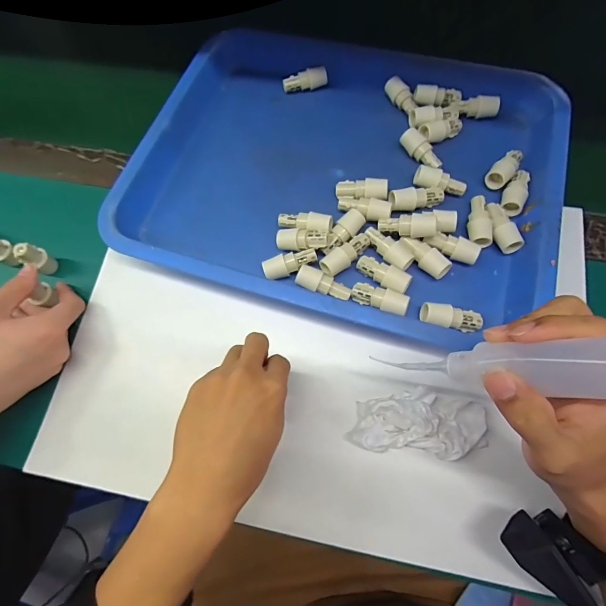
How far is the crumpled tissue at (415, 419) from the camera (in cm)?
32.2
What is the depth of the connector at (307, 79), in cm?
45.9
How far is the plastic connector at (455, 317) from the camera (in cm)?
33.6
